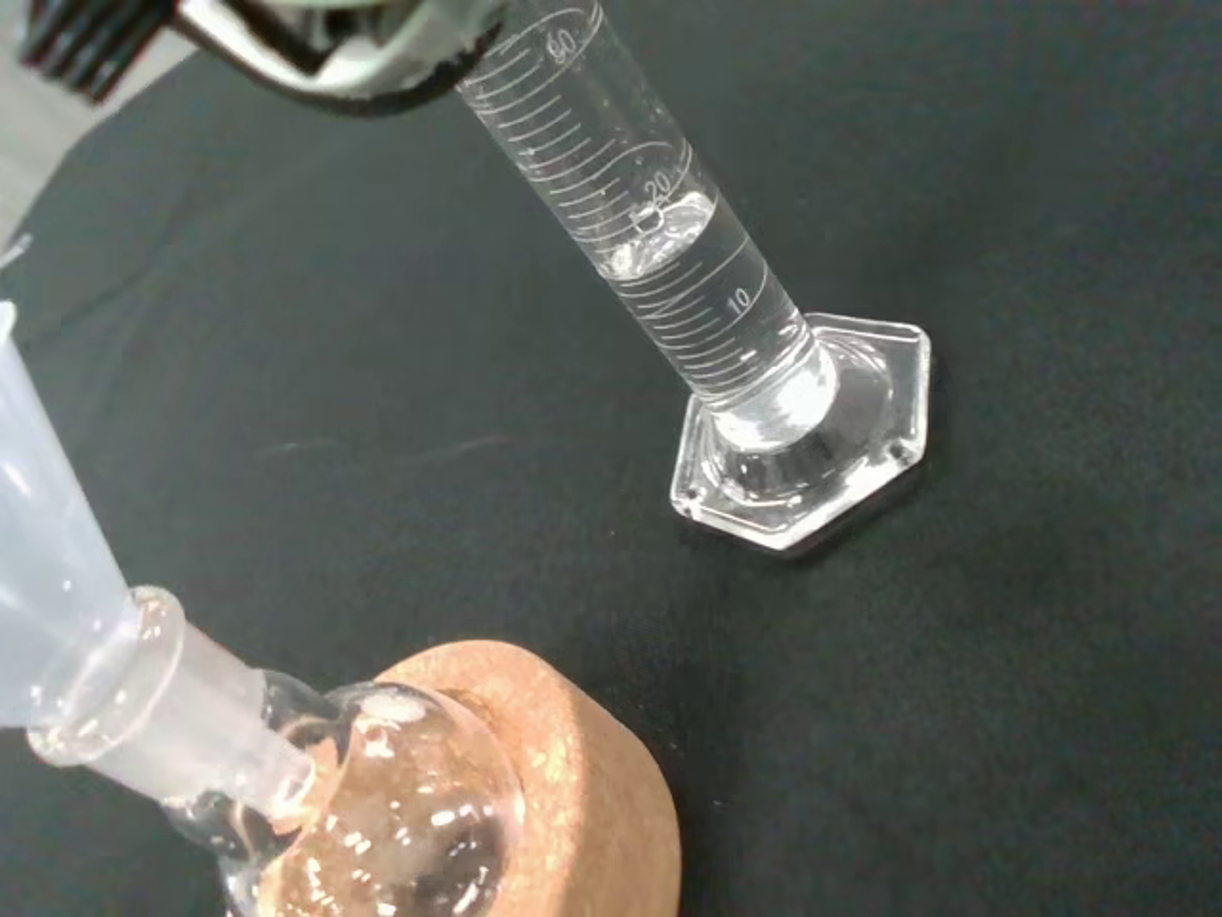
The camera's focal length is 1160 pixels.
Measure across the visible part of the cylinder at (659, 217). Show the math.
Physical span: about 2.6 cm
Endpoints: (595, 267), (710, 178)
Span in pixels = sqrt((710 - 595)^2 + (267 - 178)^2) = 145 px
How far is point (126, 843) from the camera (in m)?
0.296
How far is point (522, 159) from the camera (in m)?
0.198
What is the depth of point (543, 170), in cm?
19.8
